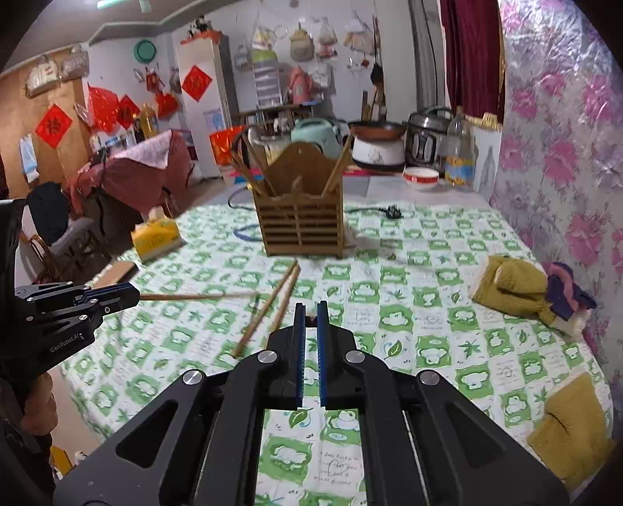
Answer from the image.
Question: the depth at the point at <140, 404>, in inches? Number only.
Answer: 7.1

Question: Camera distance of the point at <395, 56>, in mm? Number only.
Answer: 1552

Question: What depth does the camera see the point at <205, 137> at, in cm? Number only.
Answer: 231.3

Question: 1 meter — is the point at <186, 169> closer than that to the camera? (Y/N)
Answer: N.

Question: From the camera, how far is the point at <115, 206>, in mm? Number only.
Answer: 1787

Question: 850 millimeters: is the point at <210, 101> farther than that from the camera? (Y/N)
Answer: Y.

